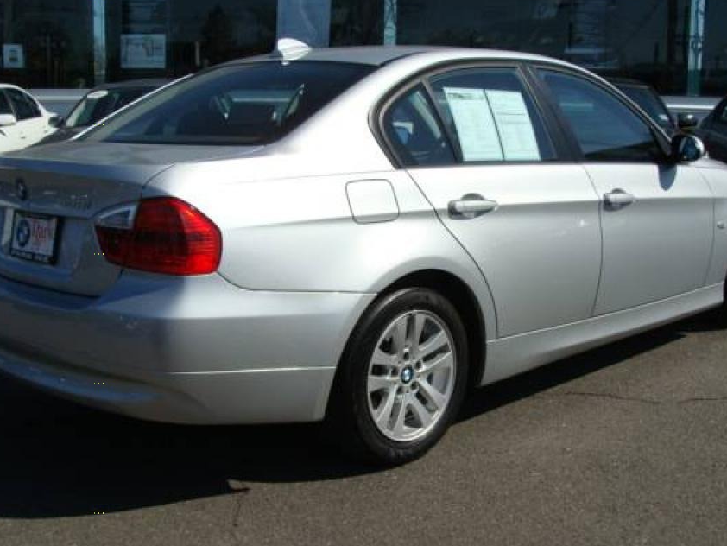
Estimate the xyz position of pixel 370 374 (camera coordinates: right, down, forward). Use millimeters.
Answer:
(27, 378, 3678)

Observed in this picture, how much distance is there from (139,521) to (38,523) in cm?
34

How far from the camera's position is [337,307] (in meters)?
3.46

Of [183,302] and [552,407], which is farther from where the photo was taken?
[552,407]

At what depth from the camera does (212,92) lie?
441cm

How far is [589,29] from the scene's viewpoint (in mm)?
16446

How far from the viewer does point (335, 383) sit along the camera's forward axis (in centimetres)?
360

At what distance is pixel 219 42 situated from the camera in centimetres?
1691

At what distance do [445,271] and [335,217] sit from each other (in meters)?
0.58

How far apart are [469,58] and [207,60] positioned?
1327 cm

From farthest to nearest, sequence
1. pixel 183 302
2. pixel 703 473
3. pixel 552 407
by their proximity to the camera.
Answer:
pixel 552 407, pixel 703 473, pixel 183 302

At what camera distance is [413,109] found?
13.2ft

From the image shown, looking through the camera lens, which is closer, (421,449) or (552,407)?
(421,449)

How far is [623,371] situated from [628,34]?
12.5 metres

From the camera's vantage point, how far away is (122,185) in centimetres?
335

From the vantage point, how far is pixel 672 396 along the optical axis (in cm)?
478

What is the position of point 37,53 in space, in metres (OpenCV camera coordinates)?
(-5.73, -3.86, 17.40)

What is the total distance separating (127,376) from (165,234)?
1.66 ft

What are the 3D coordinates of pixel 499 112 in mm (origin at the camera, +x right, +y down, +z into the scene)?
(598, -704, 4351)

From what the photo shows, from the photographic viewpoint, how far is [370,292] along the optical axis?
3552 mm

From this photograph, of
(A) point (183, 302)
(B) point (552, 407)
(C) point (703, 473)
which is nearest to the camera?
(A) point (183, 302)

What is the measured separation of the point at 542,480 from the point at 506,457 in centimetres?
26

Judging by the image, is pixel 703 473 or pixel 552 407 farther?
pixel 552 407
